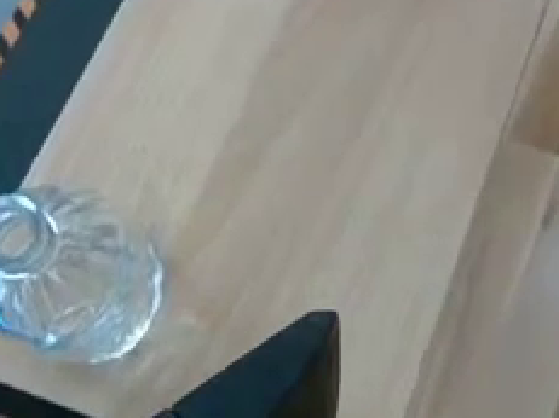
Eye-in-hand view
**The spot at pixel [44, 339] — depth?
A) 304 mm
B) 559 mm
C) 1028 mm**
A) 304 mm

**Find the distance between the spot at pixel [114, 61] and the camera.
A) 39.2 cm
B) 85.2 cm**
A) 39.2 cm

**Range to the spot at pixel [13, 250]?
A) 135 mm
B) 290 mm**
B) 290 mm

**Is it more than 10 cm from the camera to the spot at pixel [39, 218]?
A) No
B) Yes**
B) Yes

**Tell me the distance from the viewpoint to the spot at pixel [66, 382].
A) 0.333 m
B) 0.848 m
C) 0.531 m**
A) 0.333 m

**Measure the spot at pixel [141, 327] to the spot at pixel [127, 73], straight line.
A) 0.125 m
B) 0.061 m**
A) 0.125 m

